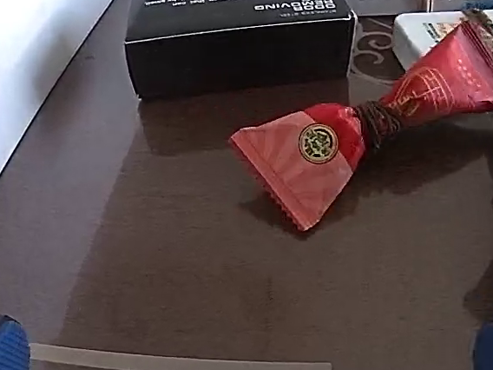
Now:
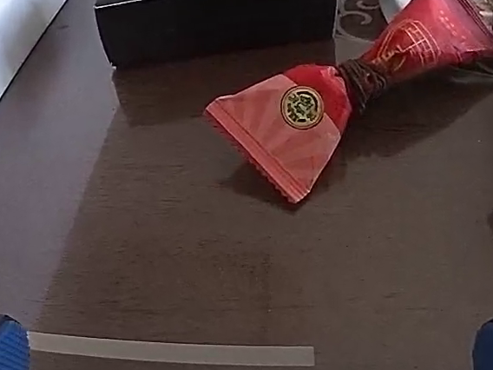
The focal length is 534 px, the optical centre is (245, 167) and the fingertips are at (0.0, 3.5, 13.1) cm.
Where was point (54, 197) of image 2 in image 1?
[82, 221]
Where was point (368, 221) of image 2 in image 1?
[378, 251]
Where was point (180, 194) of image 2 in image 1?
[204, 221]
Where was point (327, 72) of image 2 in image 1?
[344, 112]
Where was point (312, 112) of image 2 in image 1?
[327, 148]
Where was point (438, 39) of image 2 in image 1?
[454, 87]
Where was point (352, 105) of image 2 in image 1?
[366, 144]
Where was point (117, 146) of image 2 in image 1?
[143, 174]
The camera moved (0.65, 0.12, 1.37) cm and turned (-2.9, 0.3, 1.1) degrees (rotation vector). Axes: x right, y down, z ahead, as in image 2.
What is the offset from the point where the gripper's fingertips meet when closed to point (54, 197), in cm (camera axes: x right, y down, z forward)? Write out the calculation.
Match in image 1: (82, 221)
Lens distortion: too large to triangulate
Estimated depth: about 18.8 cm
Right of the camera: about -7.0 cm
Down from the camera: about 1.1 cm
From the fingertips = (right, down, depth) - fingertips = (-7.0, 1.1, 18.8) - (0.0, 3.5, 13.1) = (-7.0, -2.4, 5.7) cm
If I closed now, would that point be between the fingertips? no
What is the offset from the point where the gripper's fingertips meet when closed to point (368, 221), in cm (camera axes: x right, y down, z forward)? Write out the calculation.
Match in image 1: (378, 251)
Lens distortion: small
Corrected for the turn = (378, 251) rotated by (2.9, -0.3, -1.1) degrees = (375, 221)
Shift in x = 375 - 368 = 7 px, too small to triangulate
Estimated depth: about 16.8 cm
Right of the camera = (x - centre x) * depth / focal length = (368 - 245) * 16.8 / 534 = 3.9 cm
Down from the camera = (y - centre y) * depth / focal length = (221 - 167) * 16.8 / 534 = 1.7 cm
From the fingertips = (right, down, depth) - fingertips = (3.9, 1.7, 16.8) - (0.0, 3.5, 13.1) = (3.9, -1.8, 3.7) cm
If I closed now, would that point be between the fingertips? no
